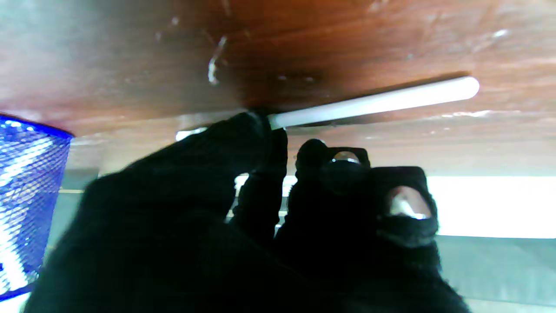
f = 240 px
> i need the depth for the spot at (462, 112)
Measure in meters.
The depth is 0.098 m.
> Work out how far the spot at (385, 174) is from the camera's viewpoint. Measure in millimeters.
I'd say 76 mm.
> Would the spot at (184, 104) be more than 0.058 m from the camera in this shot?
yes
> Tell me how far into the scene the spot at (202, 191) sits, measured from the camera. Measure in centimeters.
Maybe 6.6 cm.
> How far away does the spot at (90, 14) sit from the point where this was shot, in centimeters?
Estimated at 5.7 cm.
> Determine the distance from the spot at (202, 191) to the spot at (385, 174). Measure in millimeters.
Around 57 mm, point to point.
